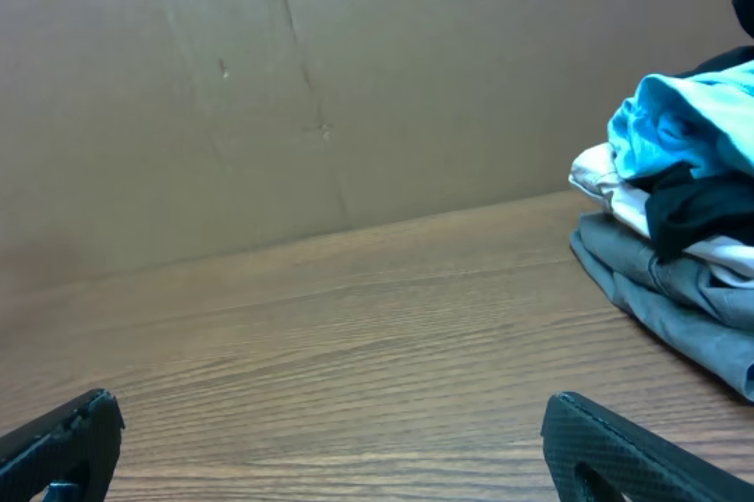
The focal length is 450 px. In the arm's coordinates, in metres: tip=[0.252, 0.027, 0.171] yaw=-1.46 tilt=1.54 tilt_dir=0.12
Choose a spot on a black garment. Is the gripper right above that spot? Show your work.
Black garment: at (703, 208)
Where the gripper would land: below the picture
Offset right in the picture ≈ 0.220 m
Offset up in the picture ≈ 0.202 m
Picture right, in the arm's axes = (cos(yaw), sin(yaw)) = (cos(-1.46), sin(-1.46)) = (0.111, -0.994)
Picture up, in the arm's axes = (-sin(yaw), cos(yaw)) = (0.994, 0.111)
Move = offset right × picture right + offset up × picture up = 0.220 × (0.111, -0.994) + 0.202 × (0.994, 0.111) = (0.225, -0.196) m
New position = tip + move = (0.252, 0.027) + (0.225, -0.196) = (0.477, -0.169) m
Distance to move = √(0.225² + (-0.196)²) = 0.298 m
Lined up (within 0.02 m)? 0.298 ≥ 0.02, so no
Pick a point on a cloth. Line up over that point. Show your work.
Cloth: at (740, 354)
Where the gripper would land: below the picture
Offset right in the picture ≈ 0.204 m
Offset up in the picture ≈ 0.138 m
Picture right, in the arm's axes = (cos(yaw), sin(yaw)) = (cos(-1.46), sin(-1.46)) = (0.111, -0.994)
Picture up, in the arm's axes = (-sin(yaw), cos(yaw)) = (0.994, 0.111)
Move = offset right × picture right + offset up × picture up = 0.204 × (0.111, -0.994) + 0.138 × (0.994, 0.111) = (0.160, -0.187) m
New position = tip + move = (0.252, 0.027) + (0.160, -0.187) = (0.412, -0.160) m
Distance to move = √(0.160² + (-0.187)²) = 0.246 m
Lined up already (within 0.02 m)? 0.246 ≥ 0.02, so no
